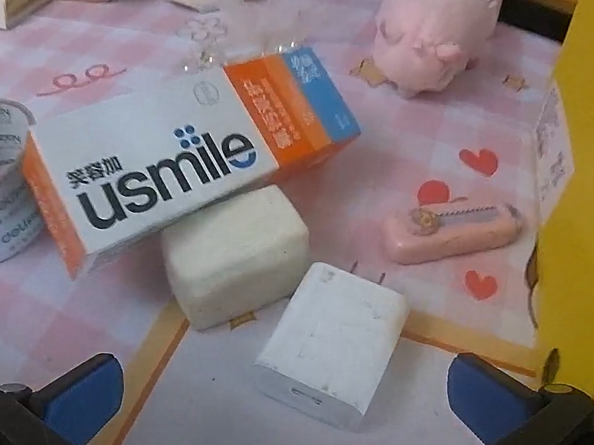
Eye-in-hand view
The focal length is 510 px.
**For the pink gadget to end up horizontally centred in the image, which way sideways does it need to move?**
left

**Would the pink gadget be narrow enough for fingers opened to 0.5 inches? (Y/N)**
N

